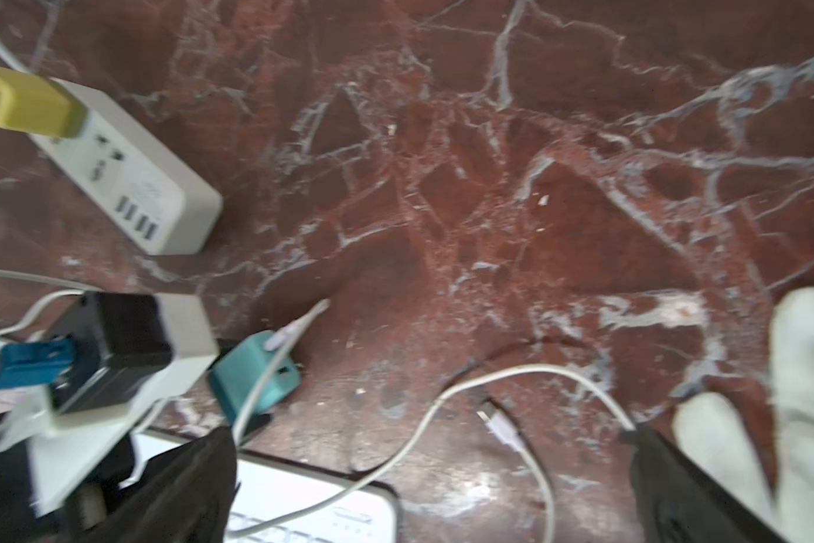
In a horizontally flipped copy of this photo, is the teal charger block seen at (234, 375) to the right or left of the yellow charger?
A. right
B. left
B
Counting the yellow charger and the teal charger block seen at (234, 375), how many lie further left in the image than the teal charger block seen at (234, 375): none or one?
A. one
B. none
A
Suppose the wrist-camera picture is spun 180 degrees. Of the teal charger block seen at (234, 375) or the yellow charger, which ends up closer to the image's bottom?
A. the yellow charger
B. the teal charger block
A
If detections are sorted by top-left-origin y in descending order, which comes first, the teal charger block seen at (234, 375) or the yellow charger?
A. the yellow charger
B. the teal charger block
B
